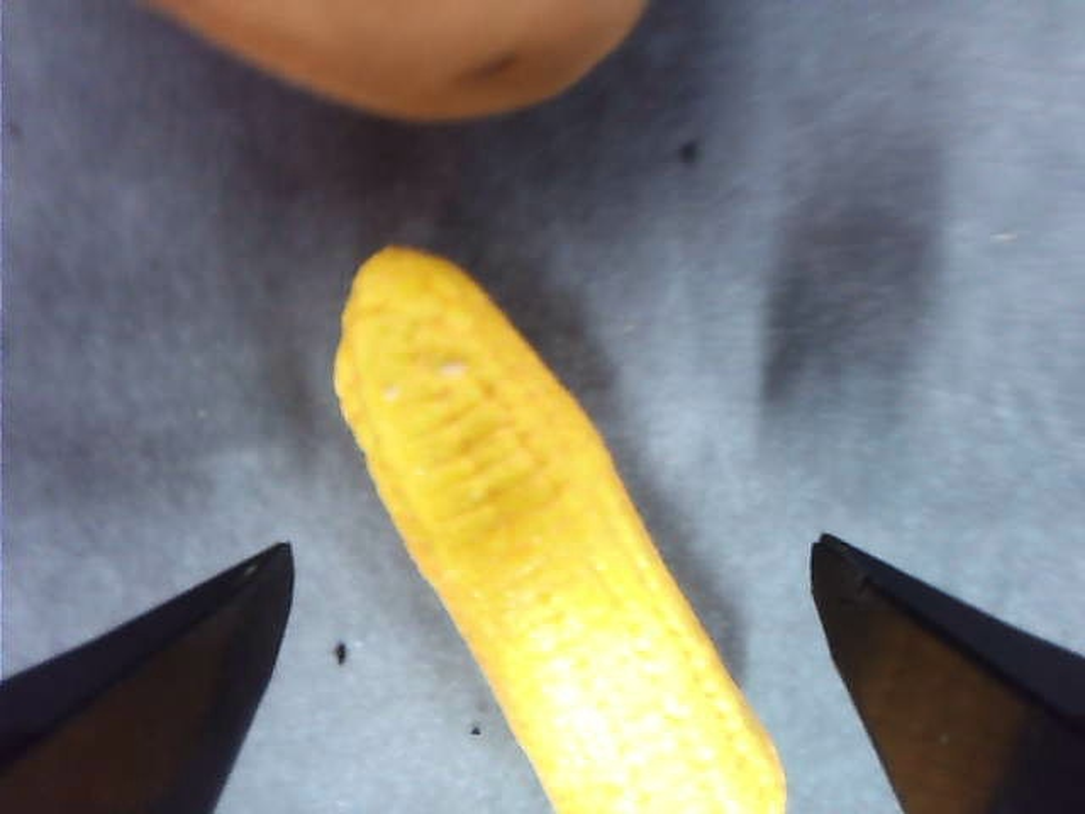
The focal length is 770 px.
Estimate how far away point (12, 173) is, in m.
0.13
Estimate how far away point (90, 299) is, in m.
0.14
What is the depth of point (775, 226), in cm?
16.1
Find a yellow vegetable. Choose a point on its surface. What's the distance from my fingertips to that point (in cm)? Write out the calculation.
Where the fingertips would meet: pixel (554, 563), depth ≈ 13.3 cm
Yellow vegetable: pixel (545, 575), depth ≈ 12.4 cm
Ahead = object depth − fingertip depth = 12.4 − 13.3 = -0.9 cm
Right of the fingertips ≈ -0.2 cm
Down from the fingertips ≈ 0.0 cm
Distance = √(ahead² + right² + down²) = √((-0.9)² + (-0.2)² + 0.0²) = 0.9 cm
